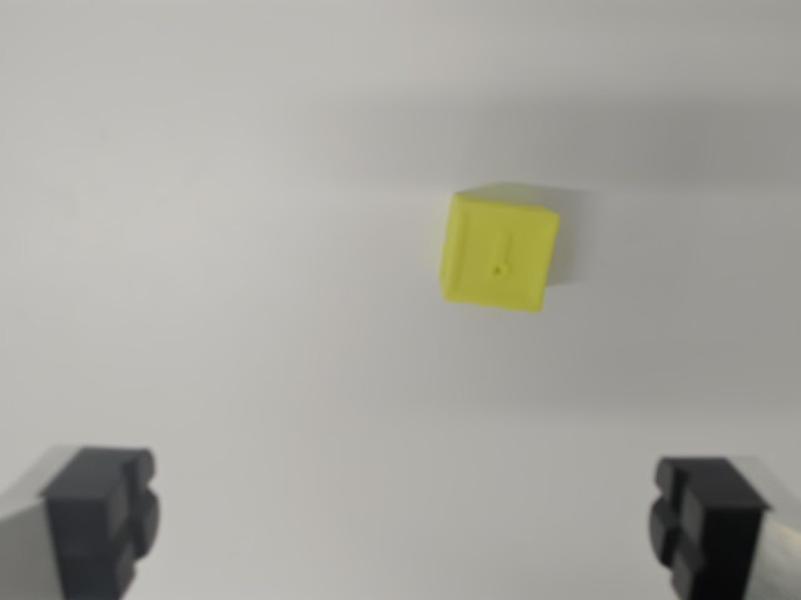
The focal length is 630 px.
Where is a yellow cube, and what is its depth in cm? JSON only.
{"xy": [498, 243], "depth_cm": 33.7}
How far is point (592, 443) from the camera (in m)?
0.422
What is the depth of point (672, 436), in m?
0.422
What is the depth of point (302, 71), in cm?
36.1
